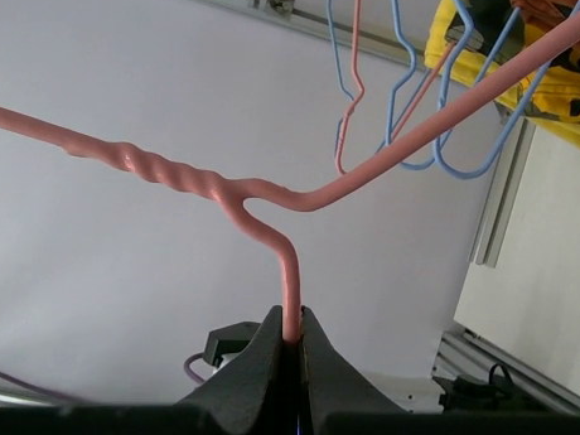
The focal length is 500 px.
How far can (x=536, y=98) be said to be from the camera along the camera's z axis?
1.289 feet

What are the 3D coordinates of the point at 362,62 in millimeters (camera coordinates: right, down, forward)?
(127, -270, 875)

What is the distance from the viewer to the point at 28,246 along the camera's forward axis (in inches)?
32.51

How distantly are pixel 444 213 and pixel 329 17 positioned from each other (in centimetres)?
39.9

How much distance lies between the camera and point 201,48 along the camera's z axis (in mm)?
845

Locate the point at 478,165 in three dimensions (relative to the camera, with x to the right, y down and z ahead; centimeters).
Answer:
(34.8, -9.5, 90.9)

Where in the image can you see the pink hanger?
(290, 271)

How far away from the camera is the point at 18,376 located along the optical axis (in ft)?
2.72

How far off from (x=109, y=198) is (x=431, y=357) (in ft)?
2.14

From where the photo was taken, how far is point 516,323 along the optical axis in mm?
726

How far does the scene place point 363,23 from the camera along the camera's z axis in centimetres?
80.7

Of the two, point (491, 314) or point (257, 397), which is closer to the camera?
point (257, 397)

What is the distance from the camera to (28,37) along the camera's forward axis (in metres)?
0.82

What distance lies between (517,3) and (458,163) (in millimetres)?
600

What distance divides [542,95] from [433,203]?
1.722 ft

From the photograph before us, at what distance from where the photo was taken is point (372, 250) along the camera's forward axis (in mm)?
897

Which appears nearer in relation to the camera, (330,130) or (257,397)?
(257,397)
